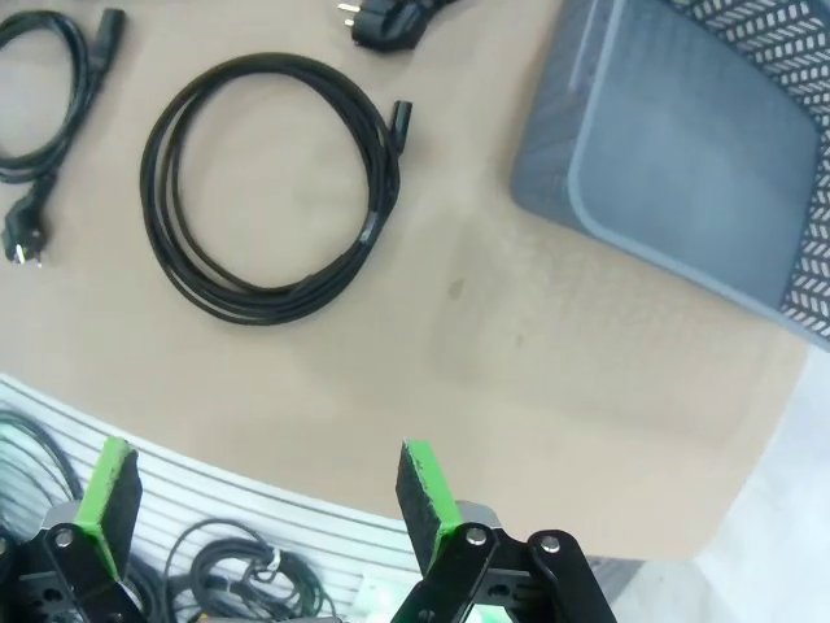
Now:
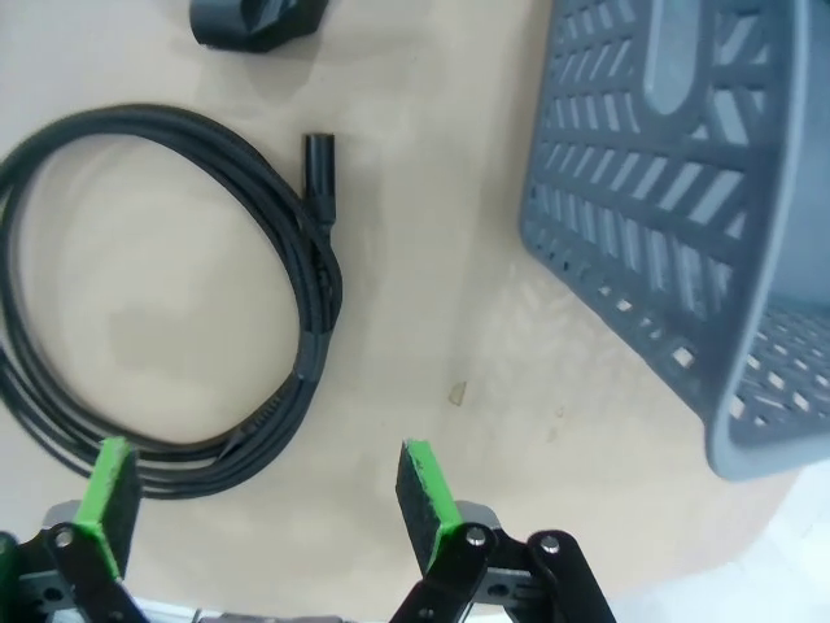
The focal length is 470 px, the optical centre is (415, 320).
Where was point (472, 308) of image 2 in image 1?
[474, 228]
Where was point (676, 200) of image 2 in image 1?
[573, 127]
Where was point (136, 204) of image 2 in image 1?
[282, 122]
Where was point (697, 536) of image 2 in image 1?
[639, 500]
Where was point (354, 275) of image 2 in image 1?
[405, 192]
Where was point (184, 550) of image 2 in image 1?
[215, 399]
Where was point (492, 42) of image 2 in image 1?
[508, 75]
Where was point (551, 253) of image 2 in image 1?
[524, 188]
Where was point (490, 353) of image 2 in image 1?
[481, 263]
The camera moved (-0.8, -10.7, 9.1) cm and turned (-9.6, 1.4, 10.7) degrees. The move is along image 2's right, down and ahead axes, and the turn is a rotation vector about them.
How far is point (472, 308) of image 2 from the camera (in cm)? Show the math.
Match in image 1: (474, 228)
Lens distortion: small
Corrected for the turn = (474, 228) rotated by (9.6, -1.4, -10.7) degrees = (439, 134)
Parallax in y = 134 - 308 = -174 px
Pixels from centre = 134 - 320 = -186 px
Depth = (focal length × move down - pixels from centre × move ahead) / parallax = (470 × (-10.7) - (-186) × 9.1) / (-174) = (-5029 - (-1692.6)) / (-174) = -3336.4 / (-174) = 19.2 cm
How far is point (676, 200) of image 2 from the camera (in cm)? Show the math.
Match in image 1: (573, 127)
Lens distortion: too large to triangulate
Depth ≈ 8.8 cm
